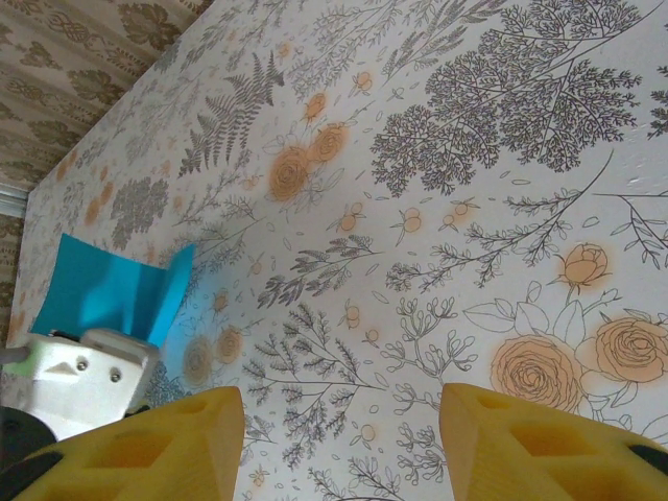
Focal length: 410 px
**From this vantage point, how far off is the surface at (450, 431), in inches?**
Somewhere near 3.4 inches.

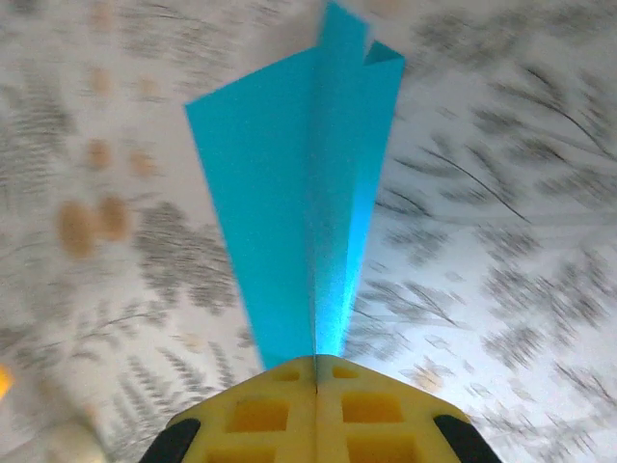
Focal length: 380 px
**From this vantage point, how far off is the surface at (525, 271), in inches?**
Somewhere near 5.2 inches.

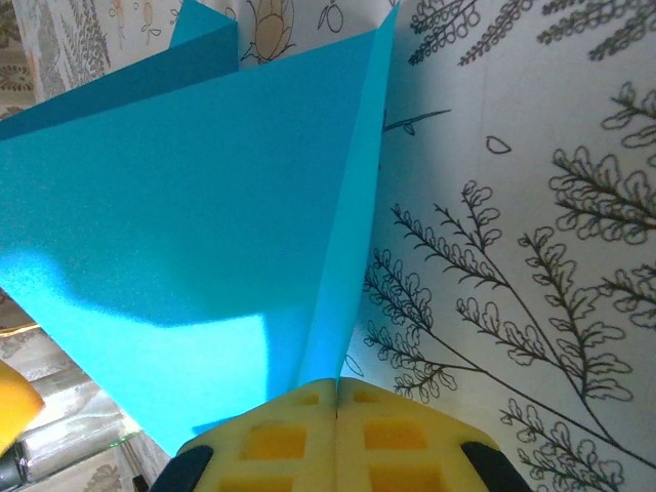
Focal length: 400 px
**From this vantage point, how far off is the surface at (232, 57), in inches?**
Somewhere near 4.2 inches.

